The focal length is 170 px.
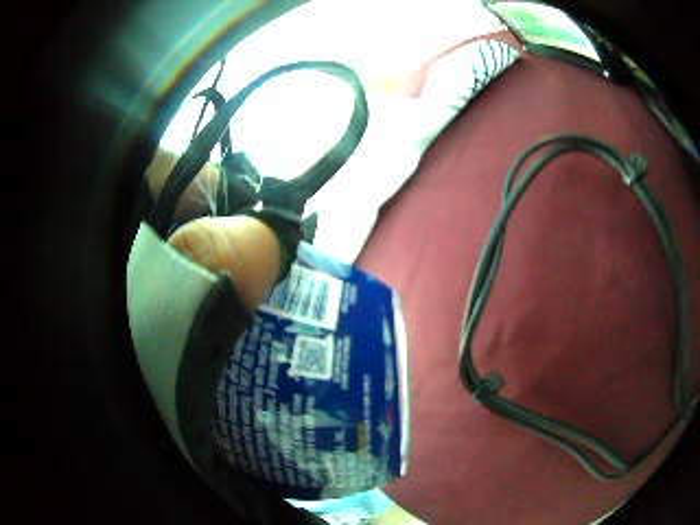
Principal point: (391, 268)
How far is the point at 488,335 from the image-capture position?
0.235ft

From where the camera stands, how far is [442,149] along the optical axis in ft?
0.383

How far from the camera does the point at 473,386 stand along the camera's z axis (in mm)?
56

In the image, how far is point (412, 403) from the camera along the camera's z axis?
0.096 m

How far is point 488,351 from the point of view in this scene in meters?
0.070

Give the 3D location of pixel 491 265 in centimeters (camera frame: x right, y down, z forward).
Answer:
(3.8, -0.1, 5.8)

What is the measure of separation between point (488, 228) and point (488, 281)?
0.124ft

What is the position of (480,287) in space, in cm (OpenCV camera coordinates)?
(3.5, 0.8, 6.0)

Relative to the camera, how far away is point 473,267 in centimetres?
8.5

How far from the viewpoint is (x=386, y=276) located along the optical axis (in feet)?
0.497

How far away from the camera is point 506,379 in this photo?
0.058 meters

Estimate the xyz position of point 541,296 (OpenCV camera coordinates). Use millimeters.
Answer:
(66, 12, 56)

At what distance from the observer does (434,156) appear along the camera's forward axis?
0.407 ft
